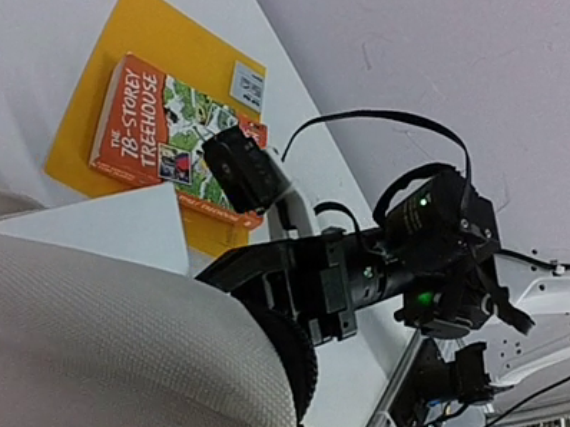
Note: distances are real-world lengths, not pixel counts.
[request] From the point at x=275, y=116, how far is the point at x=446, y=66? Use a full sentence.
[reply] A straight line from the point at x=275, y=116 to the point at x=446, y=66 would be 0.279 metres long.
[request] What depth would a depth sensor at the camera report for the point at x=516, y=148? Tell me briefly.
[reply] The point at x=516, y=148 sits 0.701 metres from the camera.
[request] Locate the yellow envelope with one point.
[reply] x=131, y=35
